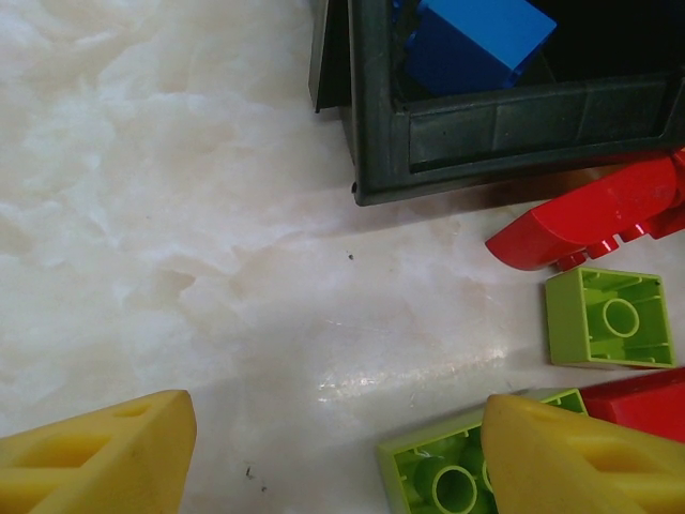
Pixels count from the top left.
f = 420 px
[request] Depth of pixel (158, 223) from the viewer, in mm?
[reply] 151 millimetres.
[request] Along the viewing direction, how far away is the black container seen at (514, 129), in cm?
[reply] 12.8 centimetres.
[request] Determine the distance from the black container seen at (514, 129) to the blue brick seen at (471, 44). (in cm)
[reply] 4.0 centimetres.
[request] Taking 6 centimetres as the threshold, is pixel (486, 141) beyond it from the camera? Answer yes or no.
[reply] Yes.
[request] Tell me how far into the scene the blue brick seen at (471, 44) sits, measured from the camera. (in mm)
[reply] 146 millimetres.
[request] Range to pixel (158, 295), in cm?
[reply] 14.3 centimetres.
